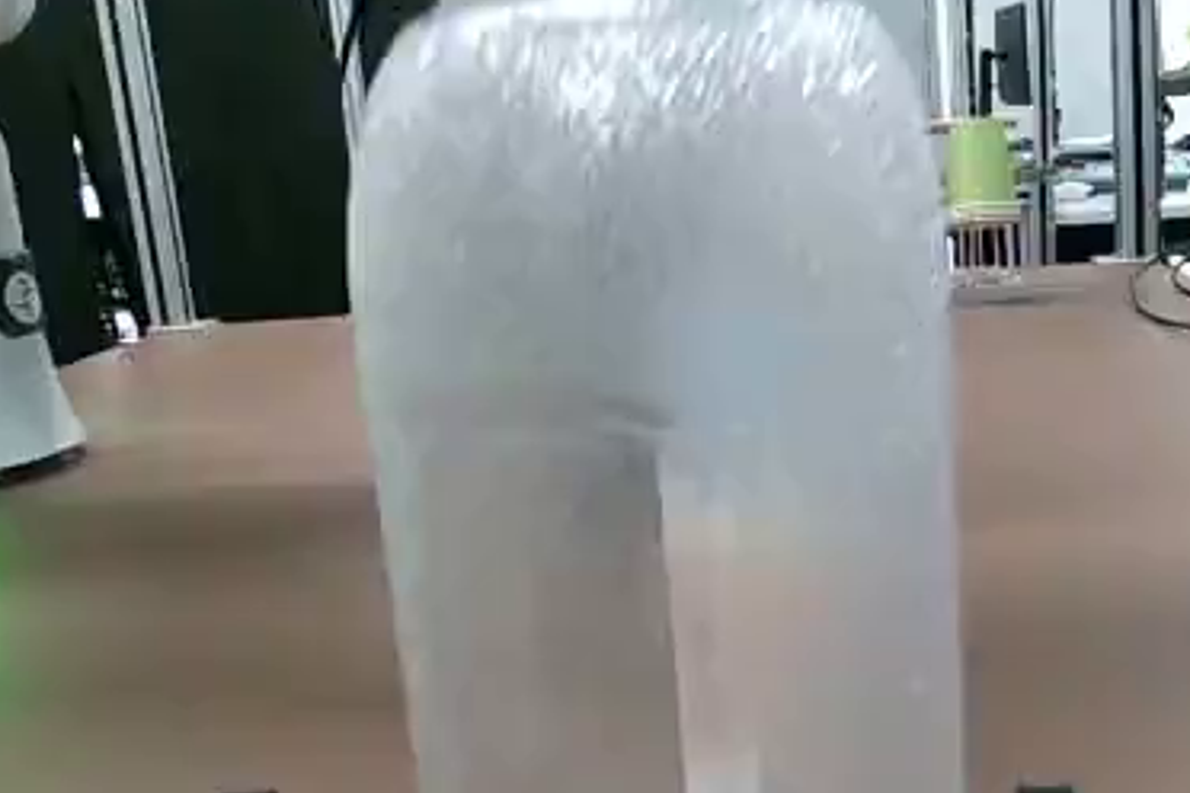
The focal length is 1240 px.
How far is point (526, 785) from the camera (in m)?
0.174
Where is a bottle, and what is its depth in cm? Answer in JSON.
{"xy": [660, 522], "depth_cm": 16.4}
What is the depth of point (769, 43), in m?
0.160
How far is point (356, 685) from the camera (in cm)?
48.7
